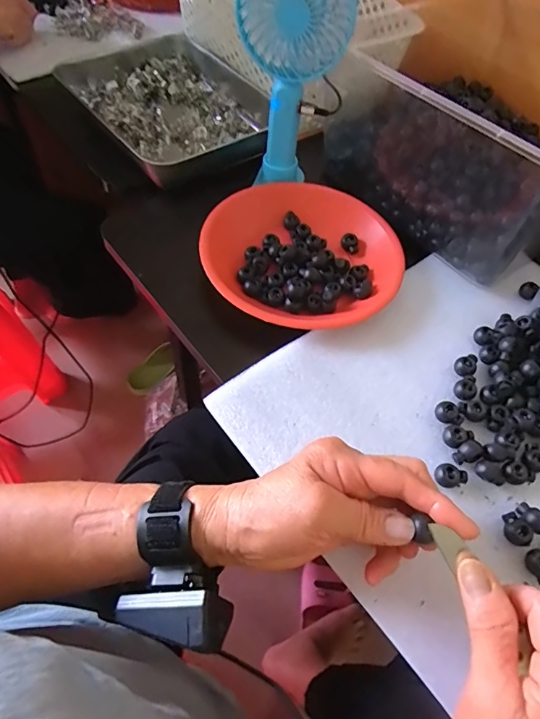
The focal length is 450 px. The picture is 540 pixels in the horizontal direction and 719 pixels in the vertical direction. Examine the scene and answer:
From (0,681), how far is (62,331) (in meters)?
1.002

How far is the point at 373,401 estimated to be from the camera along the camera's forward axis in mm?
368

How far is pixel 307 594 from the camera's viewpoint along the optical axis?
0.918m

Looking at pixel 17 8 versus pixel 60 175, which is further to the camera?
pixel 60 175

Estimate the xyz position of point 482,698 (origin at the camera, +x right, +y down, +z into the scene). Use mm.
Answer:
(101, 161, 212)

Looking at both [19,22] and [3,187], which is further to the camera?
[3,187]

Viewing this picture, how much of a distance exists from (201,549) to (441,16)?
0.652 m

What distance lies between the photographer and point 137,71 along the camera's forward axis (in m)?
0.609

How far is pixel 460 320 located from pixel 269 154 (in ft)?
0.883

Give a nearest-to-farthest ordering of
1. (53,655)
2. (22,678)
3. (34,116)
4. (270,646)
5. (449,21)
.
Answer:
(22,678), (53,655), (449,21), (34,116), (270,646)

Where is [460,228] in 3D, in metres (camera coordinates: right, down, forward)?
(0.195, -0.134, 0.456)

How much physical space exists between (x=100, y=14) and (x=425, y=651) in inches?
37.08

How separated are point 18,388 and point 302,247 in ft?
2.735

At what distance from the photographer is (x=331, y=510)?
252 millimetres

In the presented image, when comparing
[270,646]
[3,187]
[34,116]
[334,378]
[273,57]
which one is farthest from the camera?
[270,646]

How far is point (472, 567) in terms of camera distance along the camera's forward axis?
24.5cm

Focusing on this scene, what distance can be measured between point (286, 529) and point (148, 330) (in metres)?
0.996

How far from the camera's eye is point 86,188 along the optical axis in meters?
0.850

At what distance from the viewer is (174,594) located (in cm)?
27.2

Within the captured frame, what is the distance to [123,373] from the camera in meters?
1.177

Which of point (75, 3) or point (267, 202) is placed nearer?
point (267, 202)

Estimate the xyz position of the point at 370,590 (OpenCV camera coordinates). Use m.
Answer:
(0.066, 0.151, 0.292)

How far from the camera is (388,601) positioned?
0.289 metres
